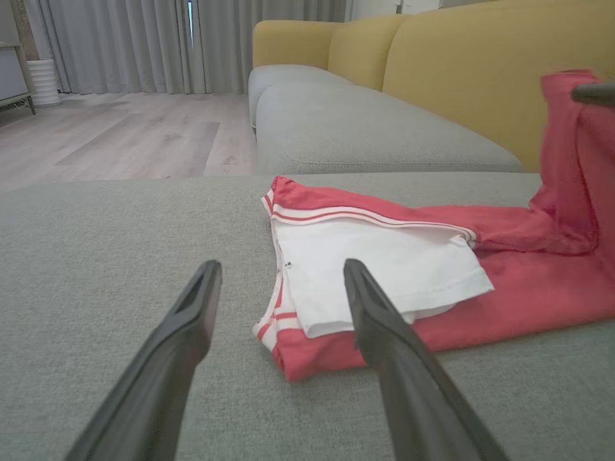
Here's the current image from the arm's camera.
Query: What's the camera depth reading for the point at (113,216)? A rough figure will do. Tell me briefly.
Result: Approximately 0.30m.
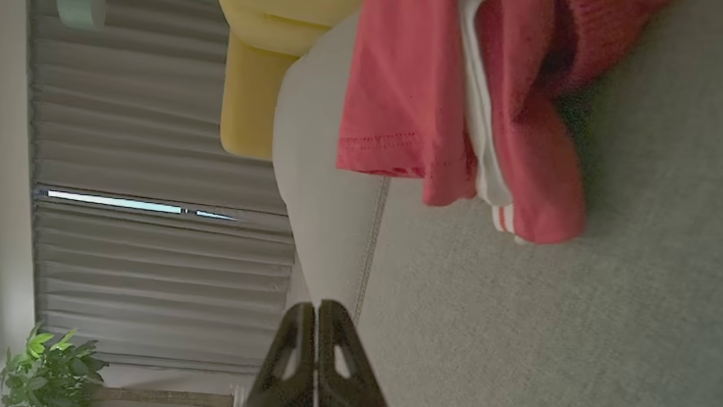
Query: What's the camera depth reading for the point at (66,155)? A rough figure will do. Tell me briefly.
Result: Approximately 3.45m.
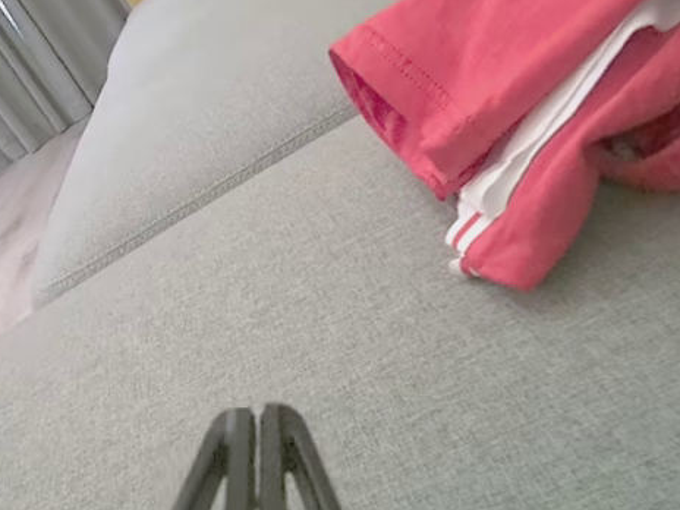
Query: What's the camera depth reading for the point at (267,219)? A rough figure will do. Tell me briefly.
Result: Approximately 0.38m.
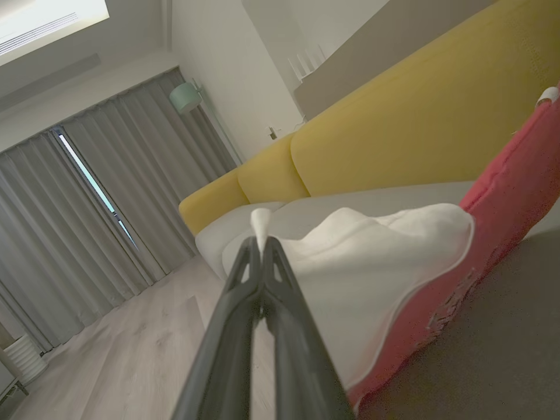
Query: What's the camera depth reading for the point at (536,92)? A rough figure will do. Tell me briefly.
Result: Approximately 0.56m.
